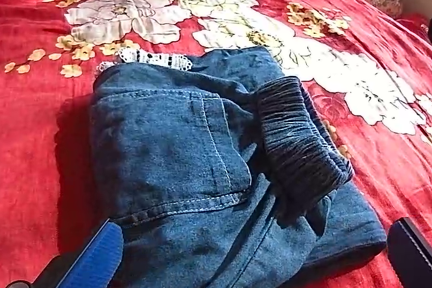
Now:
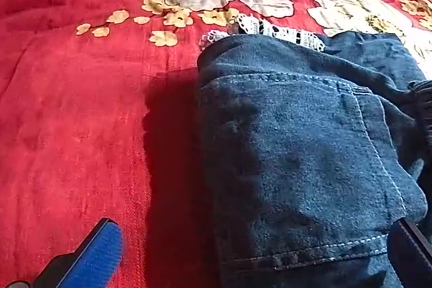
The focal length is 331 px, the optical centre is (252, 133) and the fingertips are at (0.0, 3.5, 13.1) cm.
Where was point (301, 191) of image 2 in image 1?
[148, 170]
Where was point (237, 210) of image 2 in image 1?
[110, 188]
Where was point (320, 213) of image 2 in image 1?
[161, 183]
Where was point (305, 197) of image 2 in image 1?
[151, 173]
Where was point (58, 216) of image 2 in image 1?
out of view
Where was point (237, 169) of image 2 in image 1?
[110, 160]
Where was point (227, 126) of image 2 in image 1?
[105, 132]
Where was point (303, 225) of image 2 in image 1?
[149, 192]
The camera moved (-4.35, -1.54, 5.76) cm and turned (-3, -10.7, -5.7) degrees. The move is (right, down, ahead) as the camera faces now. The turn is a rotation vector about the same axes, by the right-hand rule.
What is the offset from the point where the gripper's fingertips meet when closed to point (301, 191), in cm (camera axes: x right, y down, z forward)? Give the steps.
Same point in image 1: (148, 170)
Lens distortion: too large to triangulate
Depth by eye ~ 12.5 cm
Right of the camera = (x - centre x) * depth / focal length = (301 - 252) * 12.5 / 331 = 1.9 cm
Down from the camera = (y - centre y) * depth / focal length = (191 - 133) * 12.5 / 331 = 2.2 cm
From the fingertips = (right, down, depth) - fingertips = (1.9, 2.2, 12.5) - (0.0, 3.5, 13.1) = (1.9, -1.3, -0.6) cm
Would the fingertips close on that exact spot? maybe
